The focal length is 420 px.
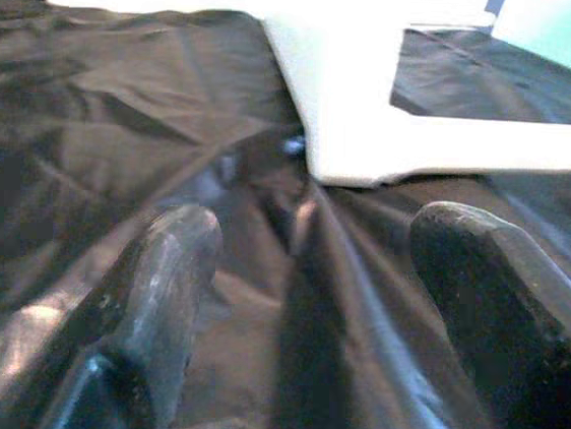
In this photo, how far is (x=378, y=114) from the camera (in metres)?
0.28

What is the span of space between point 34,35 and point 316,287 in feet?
1.41

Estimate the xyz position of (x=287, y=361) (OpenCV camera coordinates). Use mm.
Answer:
(1, 58, 165)

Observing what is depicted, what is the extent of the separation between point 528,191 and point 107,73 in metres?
0.37

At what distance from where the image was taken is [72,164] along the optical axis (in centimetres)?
25.8

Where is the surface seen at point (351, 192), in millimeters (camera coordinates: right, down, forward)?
(44, -15, 279)

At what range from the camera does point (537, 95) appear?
527mm

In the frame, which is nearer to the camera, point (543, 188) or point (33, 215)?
point (33, 215)

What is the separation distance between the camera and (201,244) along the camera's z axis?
0.282 ft

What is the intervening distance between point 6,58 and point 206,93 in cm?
18.7

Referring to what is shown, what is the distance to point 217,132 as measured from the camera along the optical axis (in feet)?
1.04

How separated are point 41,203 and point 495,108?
45.3 centimetres

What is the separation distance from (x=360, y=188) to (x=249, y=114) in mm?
126

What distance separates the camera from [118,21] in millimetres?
513

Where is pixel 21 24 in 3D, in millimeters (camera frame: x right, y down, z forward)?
(-291, -210, 453)

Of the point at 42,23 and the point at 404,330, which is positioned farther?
the point at 42,23

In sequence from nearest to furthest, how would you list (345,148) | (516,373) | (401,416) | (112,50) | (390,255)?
(516,373) → (401,416) → (390,255) → (345,148) → (112,50)

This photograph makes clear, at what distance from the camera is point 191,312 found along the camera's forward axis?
0.261 feet

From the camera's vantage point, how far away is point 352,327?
181 millimetres

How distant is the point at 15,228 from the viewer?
208 millimetres

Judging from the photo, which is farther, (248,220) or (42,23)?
(42,23)

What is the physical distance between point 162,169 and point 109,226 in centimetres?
6.2

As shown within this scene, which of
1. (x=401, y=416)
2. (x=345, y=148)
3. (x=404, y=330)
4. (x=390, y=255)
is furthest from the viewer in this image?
(x=345, y=148)
